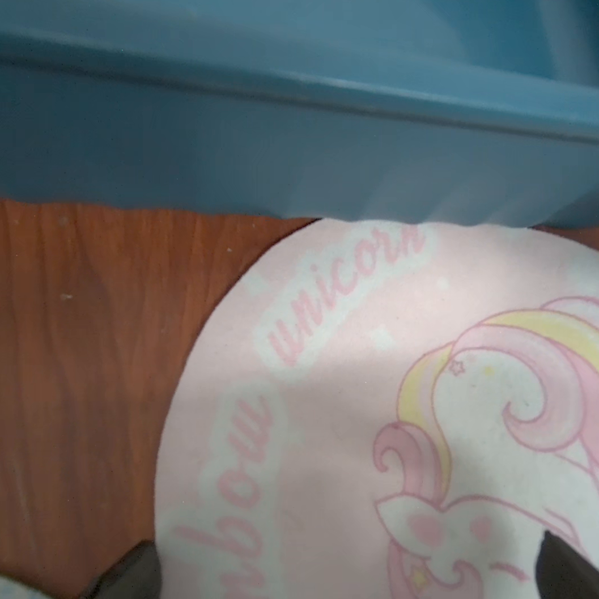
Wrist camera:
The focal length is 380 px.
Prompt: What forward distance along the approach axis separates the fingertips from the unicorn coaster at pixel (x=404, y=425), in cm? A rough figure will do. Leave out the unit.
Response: 3

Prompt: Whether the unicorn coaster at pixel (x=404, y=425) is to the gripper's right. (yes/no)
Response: Yes.

